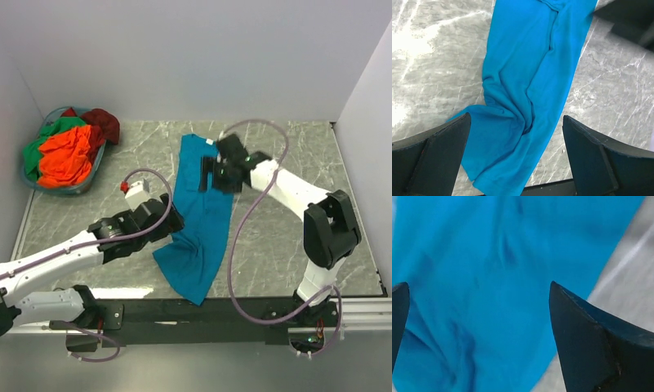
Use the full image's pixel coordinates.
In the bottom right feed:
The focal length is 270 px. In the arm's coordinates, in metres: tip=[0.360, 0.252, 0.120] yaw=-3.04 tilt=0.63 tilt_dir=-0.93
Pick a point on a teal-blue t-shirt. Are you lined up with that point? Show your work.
Teal-blue t-shirt: pixel (522, 231)
Where the gripper would land if it went straight down: (521, 243)
Offset right in the picture ≈ 0.000 m
Offset up in the picture ≈ 0.010 m
Picture right, in the arm's axes = (cos(yaw), sin(yaw)) = (cos(-3.04), sin(-3.04)) = (-0.995, -0.101)
Picture up, in the arm's axes = (-sin(yaw), cos(yaw)) = (0.101, -0.995)
Move = offset right * picture right + offset up * picture up = 0.000 * (-0.995, -0.101) + 0.010 * (0.101, -0.995) = (0.001, -0.010) m
Target = tip + move = (0.360, 0.252) + (0.001, -0.010) = (0.361, 0.242) m
Length of the move = sqrt(0.001^2 + (-0.010)^2) = 0.010 m
Lined up (within 0.02 m)? 0.010 < 0.02, so yes
